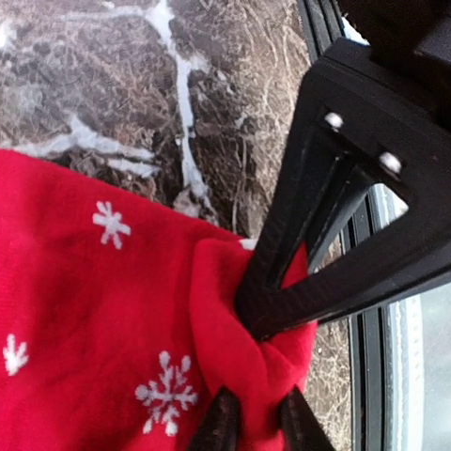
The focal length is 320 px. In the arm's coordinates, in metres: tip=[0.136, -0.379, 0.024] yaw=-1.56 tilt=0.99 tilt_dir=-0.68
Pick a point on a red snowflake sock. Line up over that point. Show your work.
Red snowflake sock: at (102, 337)
Going straight down, the gripper lands at: (227, 388)
Gap right in the image ≈ -0.045 m
Gap up in the image ≈ 0.018 m
Image right, in the arm's axes = (cos(yaw), sin(yaw)) = (cos(-1.56), sin(-1.56)) = (0.011, -1.000)
Image up, in the arm's axes = (-sin(yaw), cos(yaw)) = (1.000, 0.011)
Move = gap right × image right + gap up × image up = -0.045 × (0.011, -1.000) + 0.018 × (1.000, 0.011) = (0.018, 0.045) m
Goal = tip + move = (0.136, -0.379) + (0.018, 0.045) = (0.154, -0.334) m
Distance to move = √(0.018² + 0.045²) = 0.048 m
Lined up before moving (within 0.02 m)? 0.048 ≥ 0.02, so no
